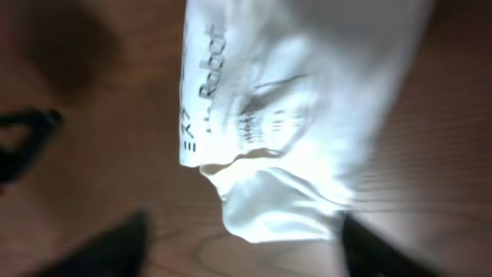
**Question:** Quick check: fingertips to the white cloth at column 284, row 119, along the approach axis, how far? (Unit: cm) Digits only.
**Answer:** 8.7

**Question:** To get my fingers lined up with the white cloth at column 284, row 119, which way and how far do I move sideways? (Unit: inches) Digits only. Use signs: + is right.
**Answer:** 1.1

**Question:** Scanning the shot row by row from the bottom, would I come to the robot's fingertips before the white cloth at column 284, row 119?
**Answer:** yes

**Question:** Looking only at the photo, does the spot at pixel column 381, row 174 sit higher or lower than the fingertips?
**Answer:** higher

